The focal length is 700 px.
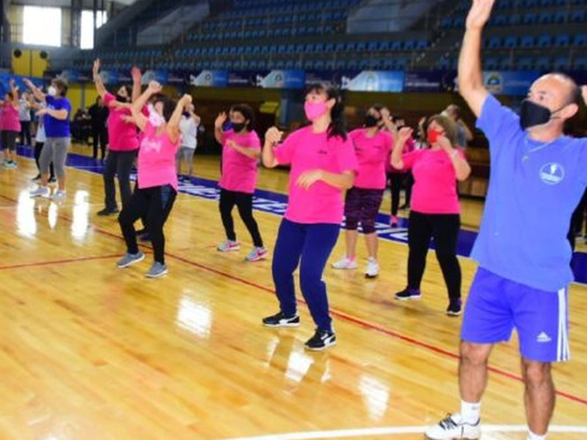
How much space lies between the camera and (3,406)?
11.3 feet

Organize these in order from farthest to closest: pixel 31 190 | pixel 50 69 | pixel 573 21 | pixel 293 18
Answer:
1. pixel 50 69
2. pixel 293 18
3. pixel 573 21
4. pixel 31 190

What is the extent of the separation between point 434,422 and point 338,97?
6.87 feet

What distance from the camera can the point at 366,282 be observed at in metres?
6.87

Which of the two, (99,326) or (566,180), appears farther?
(99,326)

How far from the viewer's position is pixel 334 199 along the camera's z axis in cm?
458

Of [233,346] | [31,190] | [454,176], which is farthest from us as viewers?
[31,190]

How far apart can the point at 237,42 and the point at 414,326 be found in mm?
17686

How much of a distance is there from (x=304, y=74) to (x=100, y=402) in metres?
15.4

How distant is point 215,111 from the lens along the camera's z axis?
931 inches

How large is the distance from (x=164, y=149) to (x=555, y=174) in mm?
3845

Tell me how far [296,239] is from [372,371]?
3.25ft

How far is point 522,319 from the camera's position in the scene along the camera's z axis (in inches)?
121

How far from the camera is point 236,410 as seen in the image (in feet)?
12.0

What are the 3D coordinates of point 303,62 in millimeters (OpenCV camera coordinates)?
(272, -4258, 19046)

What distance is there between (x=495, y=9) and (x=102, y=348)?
605 inches

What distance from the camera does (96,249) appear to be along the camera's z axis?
7197 millimetres

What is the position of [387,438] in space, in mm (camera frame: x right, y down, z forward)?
(468, 1089, 3507)

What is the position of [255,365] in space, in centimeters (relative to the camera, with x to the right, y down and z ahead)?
(-24, 91, 436)

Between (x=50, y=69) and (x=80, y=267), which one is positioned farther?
(x=50, y=69)

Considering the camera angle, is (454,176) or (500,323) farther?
(454,176)

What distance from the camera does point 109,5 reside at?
27895mm

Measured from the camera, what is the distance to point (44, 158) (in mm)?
10102
